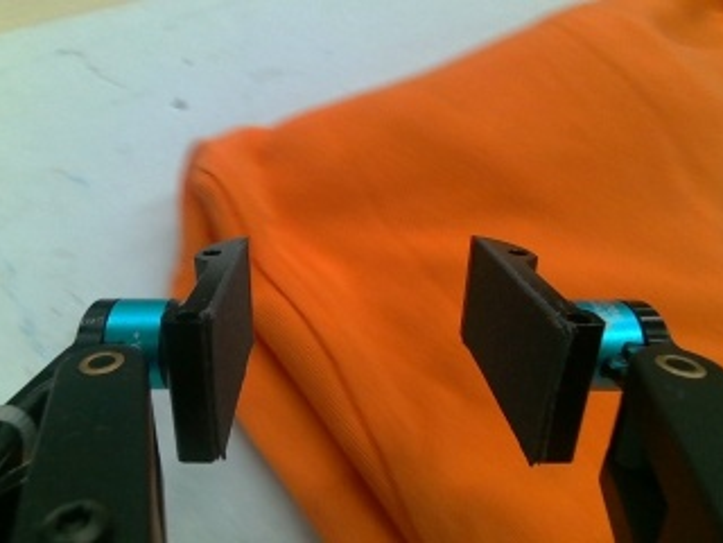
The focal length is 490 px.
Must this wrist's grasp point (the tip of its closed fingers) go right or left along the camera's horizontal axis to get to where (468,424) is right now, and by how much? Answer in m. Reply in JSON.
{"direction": "right", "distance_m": 0.028}

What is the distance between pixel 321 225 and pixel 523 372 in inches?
4.06

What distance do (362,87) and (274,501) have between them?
0.618 ft

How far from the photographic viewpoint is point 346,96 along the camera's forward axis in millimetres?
233

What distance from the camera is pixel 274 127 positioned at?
19.6cm

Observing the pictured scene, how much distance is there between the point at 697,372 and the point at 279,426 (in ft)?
0.297

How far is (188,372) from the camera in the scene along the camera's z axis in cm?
7.6

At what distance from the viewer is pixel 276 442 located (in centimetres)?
12.7

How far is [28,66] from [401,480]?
238 mm

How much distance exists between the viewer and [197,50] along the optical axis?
0.237 m

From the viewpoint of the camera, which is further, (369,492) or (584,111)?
(584,111)

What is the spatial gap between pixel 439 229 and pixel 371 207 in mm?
26

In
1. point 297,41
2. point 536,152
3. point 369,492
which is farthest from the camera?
point 297,41

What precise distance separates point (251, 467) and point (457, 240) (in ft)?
0.341

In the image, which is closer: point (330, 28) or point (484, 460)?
point (484, 460)

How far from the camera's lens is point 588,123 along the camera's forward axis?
0.726 ft

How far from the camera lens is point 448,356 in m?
0.149

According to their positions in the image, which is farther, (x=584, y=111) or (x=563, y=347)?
(x=584, y=111)

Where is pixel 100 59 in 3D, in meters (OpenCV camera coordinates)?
(-0.124, -0.101, 0.222)

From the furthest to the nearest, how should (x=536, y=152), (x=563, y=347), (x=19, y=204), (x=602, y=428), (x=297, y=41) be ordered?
(x=297, y=41)
(x=536, y=152)
(x=19, y=204)
(x=602, y=428)
(x=563, y=347)

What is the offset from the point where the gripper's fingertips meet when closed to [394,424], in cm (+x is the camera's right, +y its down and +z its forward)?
(0.8, 3.6, 1.0)

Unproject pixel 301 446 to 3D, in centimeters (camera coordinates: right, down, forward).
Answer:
(-1.5, 4.5, 12.4)

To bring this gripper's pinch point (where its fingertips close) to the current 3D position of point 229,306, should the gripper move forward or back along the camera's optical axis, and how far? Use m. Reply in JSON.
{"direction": "back", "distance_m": 0.025}

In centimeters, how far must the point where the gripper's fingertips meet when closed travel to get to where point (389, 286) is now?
5.5

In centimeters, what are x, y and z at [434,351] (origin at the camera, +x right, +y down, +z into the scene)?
(2.2, 2.4, 14.9)

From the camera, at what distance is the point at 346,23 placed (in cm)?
27.2

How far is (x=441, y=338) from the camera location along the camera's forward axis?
15.4cm
